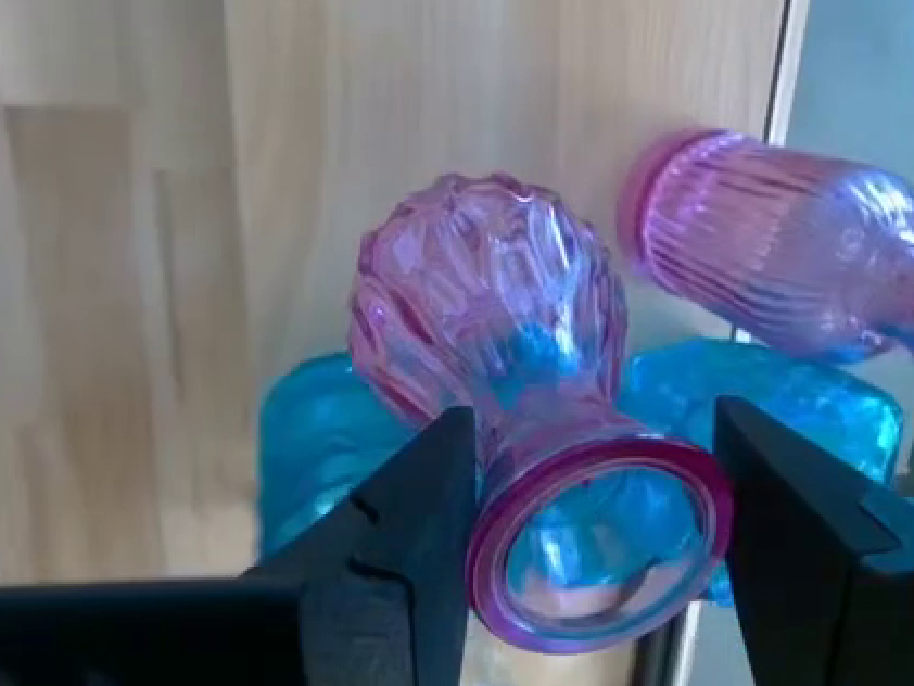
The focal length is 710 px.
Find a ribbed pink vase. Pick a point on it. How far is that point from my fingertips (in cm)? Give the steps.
Where the fingertips would meet: at (590, 435), depth ≈ 10.9 cm
Ribbed pink vase: at (784, 235), depth ≈ 20.7 cm
Ahead = object depth - fingertip depth = 20.7 - 10.9 = 9.8 cm
Right of the fingertips ≈ 6.7 cm
Down from the fingertips ≈ -4.2 cm
Distance = √(ahead² + right² + down²) = √(9.8² + 6.7² + (-4.2)²) = 12.6 cm
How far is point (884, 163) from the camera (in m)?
1.450
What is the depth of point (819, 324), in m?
0.200
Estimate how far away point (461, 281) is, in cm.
13.4
